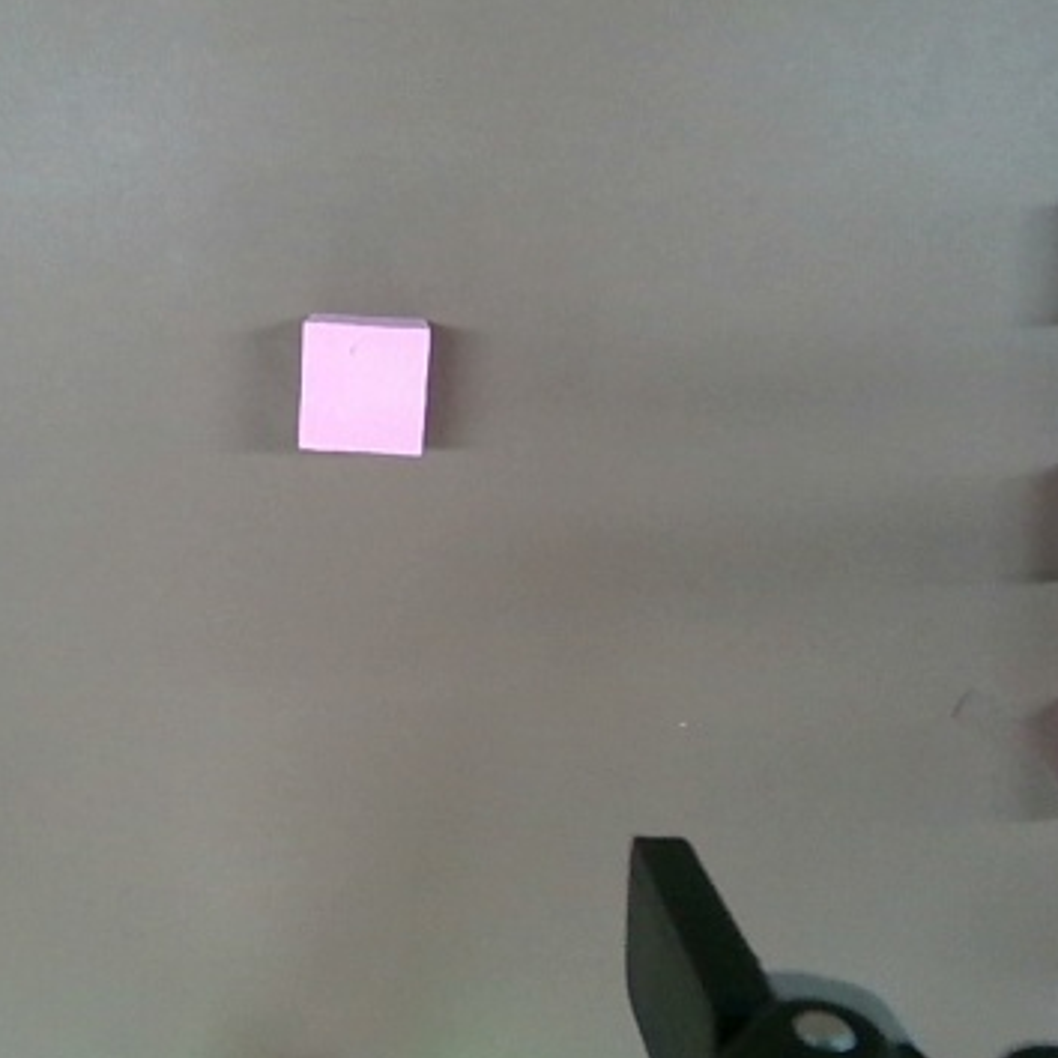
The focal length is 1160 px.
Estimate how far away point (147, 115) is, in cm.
59.2
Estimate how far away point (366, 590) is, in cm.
63.9
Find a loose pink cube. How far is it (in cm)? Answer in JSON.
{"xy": [366, 390], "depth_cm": 55.7}
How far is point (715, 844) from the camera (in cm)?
66.4
